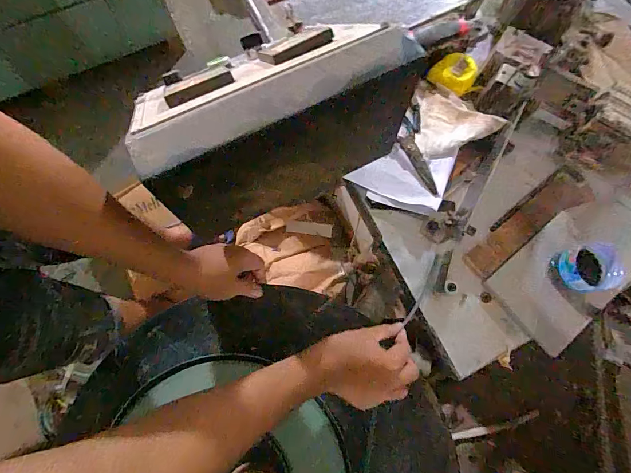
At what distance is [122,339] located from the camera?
55.5cm

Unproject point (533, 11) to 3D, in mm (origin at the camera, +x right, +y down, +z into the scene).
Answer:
(391, -404, 656)

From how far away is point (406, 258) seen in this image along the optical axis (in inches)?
23.61

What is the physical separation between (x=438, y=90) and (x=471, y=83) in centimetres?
5.5

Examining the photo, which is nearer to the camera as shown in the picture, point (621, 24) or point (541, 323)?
point (541, 323)

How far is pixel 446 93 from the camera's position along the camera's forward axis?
65.0 centimetres

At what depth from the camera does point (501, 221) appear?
605mm

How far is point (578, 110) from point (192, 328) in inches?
29.10

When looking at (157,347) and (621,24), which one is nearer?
(157,347)

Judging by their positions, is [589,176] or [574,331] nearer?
[574,331]

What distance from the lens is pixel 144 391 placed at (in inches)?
21.03

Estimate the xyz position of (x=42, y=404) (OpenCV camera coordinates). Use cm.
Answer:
(-36.5, 22.4, 48.8)

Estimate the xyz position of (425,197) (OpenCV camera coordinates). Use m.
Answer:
(0.182, -0.064, 0.606)

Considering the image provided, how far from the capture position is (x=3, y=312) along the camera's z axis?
501 millimetres

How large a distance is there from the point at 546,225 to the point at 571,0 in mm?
383

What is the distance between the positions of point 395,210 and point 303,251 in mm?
623

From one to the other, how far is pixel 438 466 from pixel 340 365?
24.9cm

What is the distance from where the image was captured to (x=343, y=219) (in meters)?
1.191

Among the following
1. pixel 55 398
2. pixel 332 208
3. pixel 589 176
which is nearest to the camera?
pixel 55 398

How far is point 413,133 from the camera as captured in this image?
2.096 feet

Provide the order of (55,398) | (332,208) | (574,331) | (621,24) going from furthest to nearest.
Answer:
(332,208)
(621,24)
(574,331)
(55,398)

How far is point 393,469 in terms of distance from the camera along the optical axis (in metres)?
0.555

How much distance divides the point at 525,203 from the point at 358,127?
366 mm
